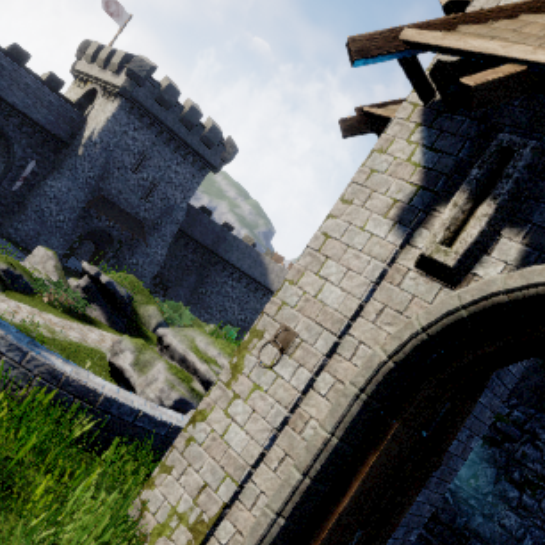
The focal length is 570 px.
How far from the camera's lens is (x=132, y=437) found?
21.6ft

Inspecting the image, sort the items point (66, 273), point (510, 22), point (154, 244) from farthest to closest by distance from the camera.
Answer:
1. point (154, 244)
2. point (66, 273)
3. point (510, 22)

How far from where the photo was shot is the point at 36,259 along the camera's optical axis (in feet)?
76.3

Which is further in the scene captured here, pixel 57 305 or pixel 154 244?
pixel 154 244

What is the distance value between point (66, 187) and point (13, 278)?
30290 mm

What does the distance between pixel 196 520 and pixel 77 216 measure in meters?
47.5

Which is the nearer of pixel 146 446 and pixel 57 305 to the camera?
pixel 146 446

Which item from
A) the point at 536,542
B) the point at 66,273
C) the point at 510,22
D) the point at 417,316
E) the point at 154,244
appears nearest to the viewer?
the point at 417,316

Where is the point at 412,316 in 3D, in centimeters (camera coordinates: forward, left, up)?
(445, -114, -36)

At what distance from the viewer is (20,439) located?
536 centimetres

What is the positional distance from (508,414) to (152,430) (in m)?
8.08

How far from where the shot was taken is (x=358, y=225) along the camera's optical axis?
17.0ft

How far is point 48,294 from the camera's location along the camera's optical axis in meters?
20.6

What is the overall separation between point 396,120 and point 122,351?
11532 mm

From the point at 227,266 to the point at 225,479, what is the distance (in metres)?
54.8

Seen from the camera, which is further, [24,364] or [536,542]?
[536,542]

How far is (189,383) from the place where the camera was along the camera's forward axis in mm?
14308

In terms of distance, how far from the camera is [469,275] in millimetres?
4301

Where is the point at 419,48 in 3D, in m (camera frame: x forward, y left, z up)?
(4.65, -1.20, 1.76)

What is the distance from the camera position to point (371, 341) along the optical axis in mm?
4586

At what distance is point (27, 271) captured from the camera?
69.2ft

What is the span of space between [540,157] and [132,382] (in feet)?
40.5

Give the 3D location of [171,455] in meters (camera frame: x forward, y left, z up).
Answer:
(5.31, 0.90, -1.71)
